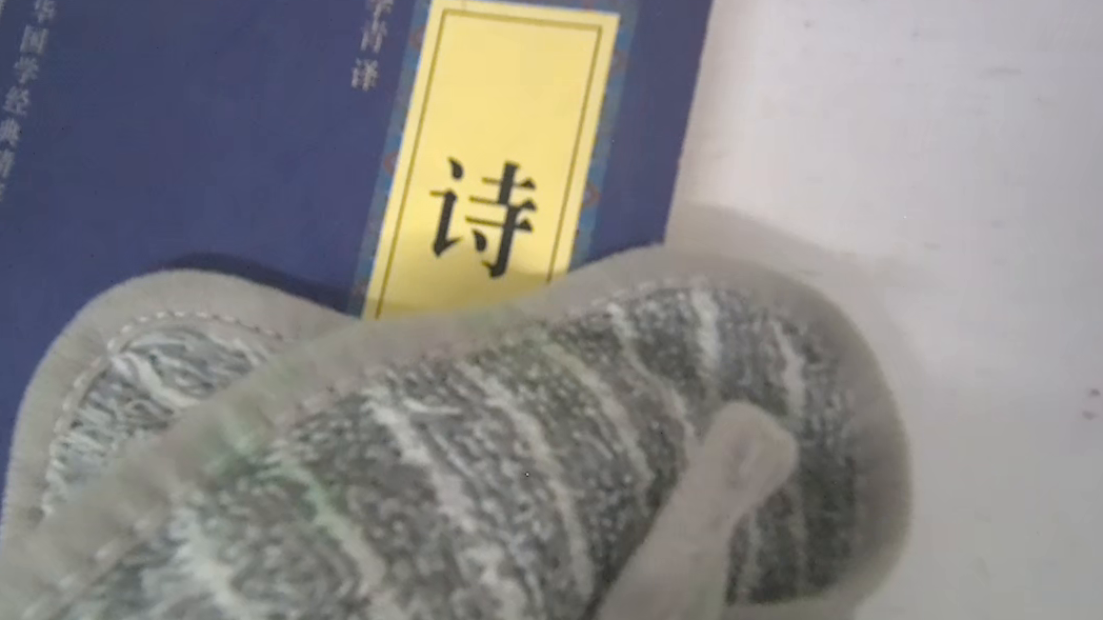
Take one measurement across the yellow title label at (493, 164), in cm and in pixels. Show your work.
True size ≈ 3.2 cm
Edge pixels: (399, 146), (585, 182)
Apparent size = √((585 - 399)² + (182 - 146)²) = 189 px
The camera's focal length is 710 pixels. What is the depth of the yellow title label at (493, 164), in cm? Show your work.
Depth = focal length · true size / apparent size = 710 · 3.2 / 189 = 12.0 cm
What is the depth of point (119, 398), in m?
0.12
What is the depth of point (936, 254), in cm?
11.3
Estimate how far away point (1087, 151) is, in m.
0.11
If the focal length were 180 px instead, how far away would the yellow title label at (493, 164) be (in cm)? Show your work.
Depth = focal length · true size / apparent size = 180 · 3.2 / 189 = 3.0 cm
